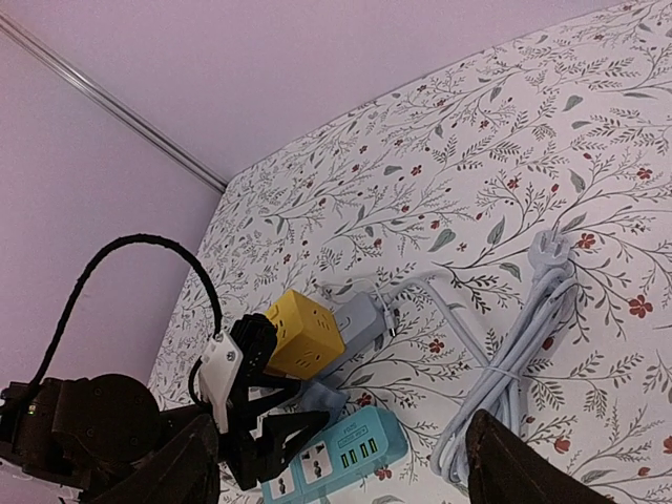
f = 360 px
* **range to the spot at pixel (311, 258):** 50.6 centimeters
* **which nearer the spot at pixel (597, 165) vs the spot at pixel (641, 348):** the spot at pixel (641, 348)
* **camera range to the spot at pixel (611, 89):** 29.1 centimeters
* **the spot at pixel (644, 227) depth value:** 21.9 centimeters
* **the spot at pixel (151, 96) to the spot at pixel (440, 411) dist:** 85.4 centimeters
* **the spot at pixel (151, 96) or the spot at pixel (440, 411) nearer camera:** the spot at pixel (440, 411)
